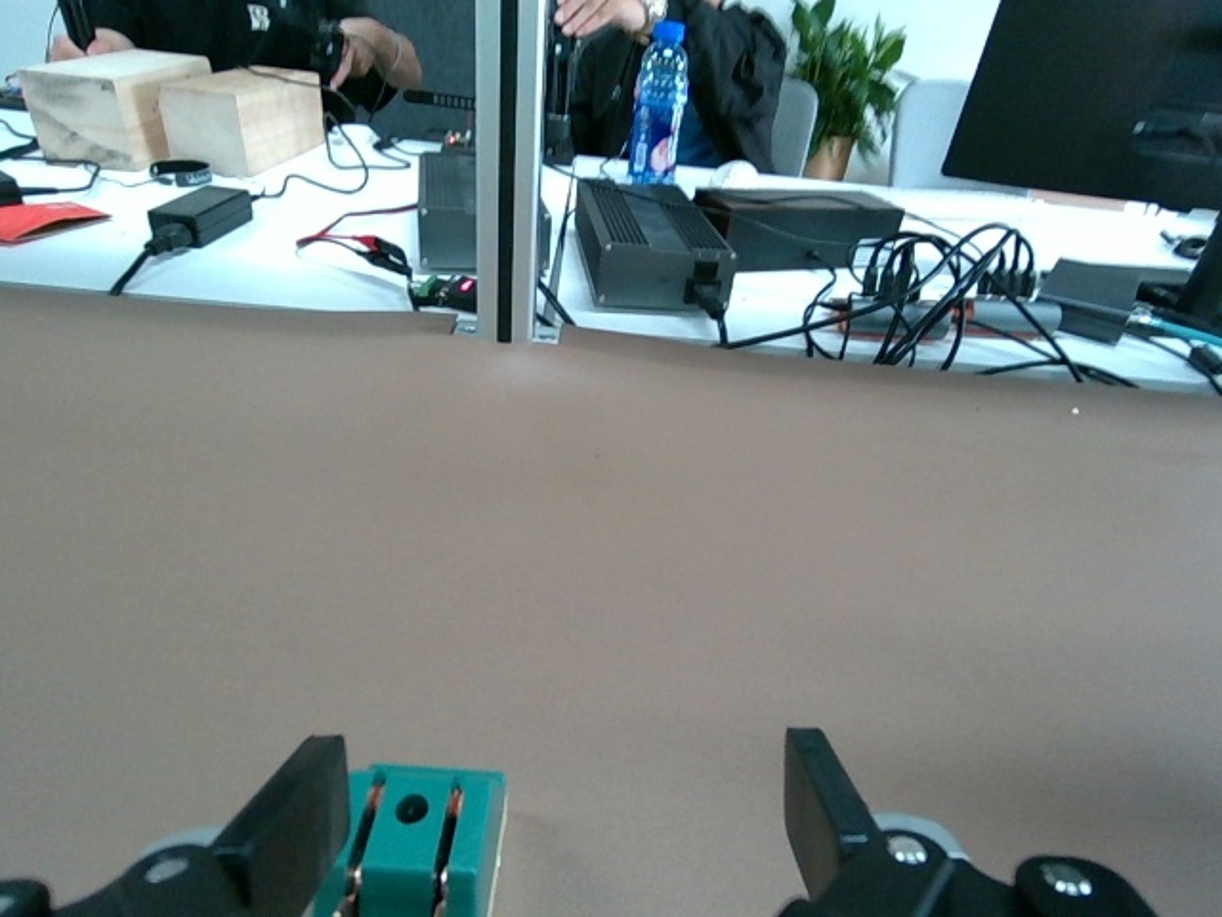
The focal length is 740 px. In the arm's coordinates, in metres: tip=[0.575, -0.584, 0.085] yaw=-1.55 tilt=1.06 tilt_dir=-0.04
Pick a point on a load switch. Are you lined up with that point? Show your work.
Load switch: at (413, 845)
Going straight down, the gripper lands: below the picture
Offset right in the picture ≈ -0.038 m
Offset up in the picture ≈ 0.001 m
Picture right, in the arm's axes = (cos(yaw), sin(yaw)) = (cos(-1.55), sin(-1.55)) = (0.021, -1.000)
Picture up, in the arm's axes = (-sin(yaw), cos(yaw)) = (1.000, 0.021)
Move = offset right × picture right + offset up × picture up = -0.038 × (0.021, -1.000) + 0.001 × (1.000, 0.021) = (0.000, 0.038) m
New position = tip + move = (0.575, -0.584) + (0.000, 0.038) = (0.575, -0.546) m
Distance to move = √(0.000² + 0.038²) = 0.038 m
Lined up (within 0.02 m)? 0.038 ≥ 0.02, so no
